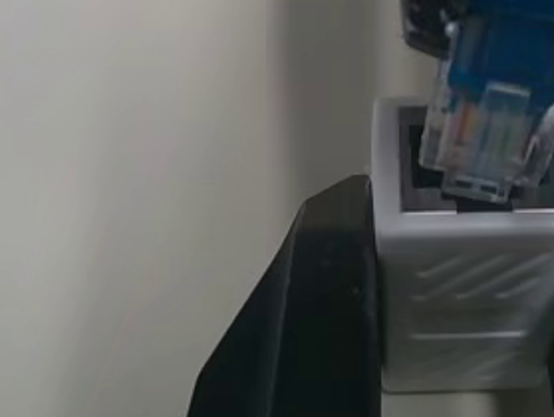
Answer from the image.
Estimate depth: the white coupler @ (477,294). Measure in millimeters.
approximately 77 millimeters
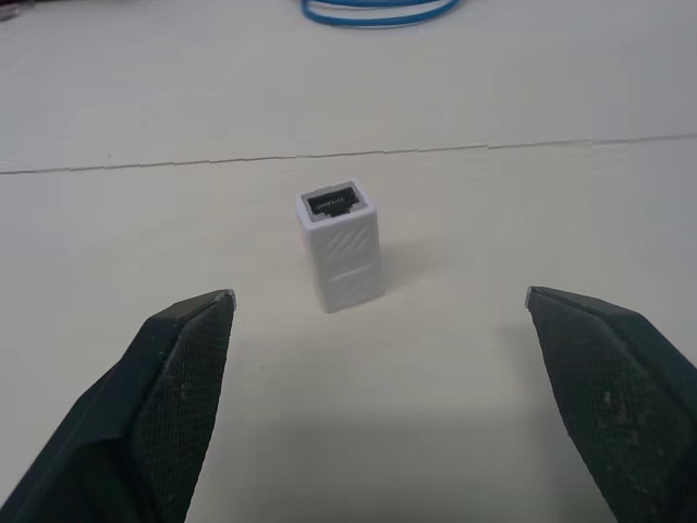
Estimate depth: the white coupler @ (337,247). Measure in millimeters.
approximately 125 millimeters
